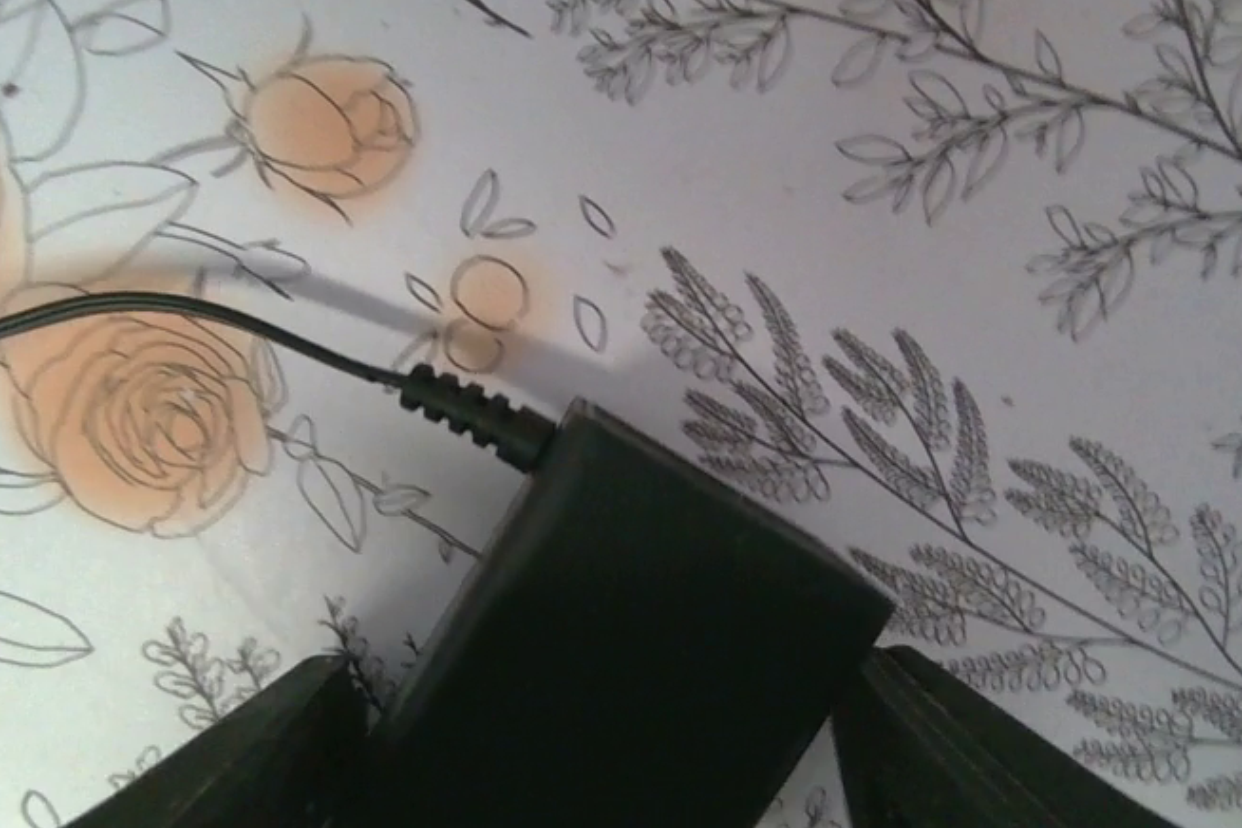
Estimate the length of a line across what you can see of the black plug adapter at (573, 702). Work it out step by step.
Actual size ≈ 4.0 cm
Opposite edges: (442, 622), (760, 816)
Apparent size = sqrt((760 - 442)^2 + (816 - 622)^2) = 373 px
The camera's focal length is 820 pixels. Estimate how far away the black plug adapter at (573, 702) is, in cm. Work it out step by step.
Distance = focal length * actual size / apparent size = 820 * 4.0 / 373 = 8.8 cm
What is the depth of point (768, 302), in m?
0.10
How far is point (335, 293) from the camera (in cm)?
9.4
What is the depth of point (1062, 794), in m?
0.06
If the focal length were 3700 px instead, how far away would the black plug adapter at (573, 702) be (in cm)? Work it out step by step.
Distance = focal length * actual size / apparent size = 3700 * 4.0 / 373 = 39.7 cm
